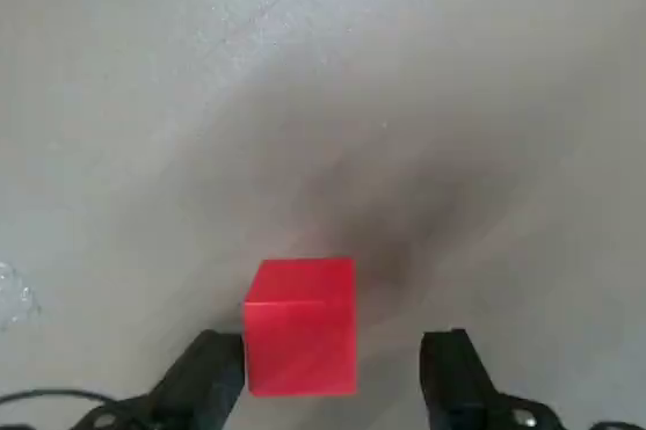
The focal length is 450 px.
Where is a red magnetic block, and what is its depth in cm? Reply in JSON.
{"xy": [299, 304], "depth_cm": 13.8}
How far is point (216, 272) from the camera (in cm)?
17.0
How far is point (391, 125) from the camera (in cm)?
15.9
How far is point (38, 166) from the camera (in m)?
0.157
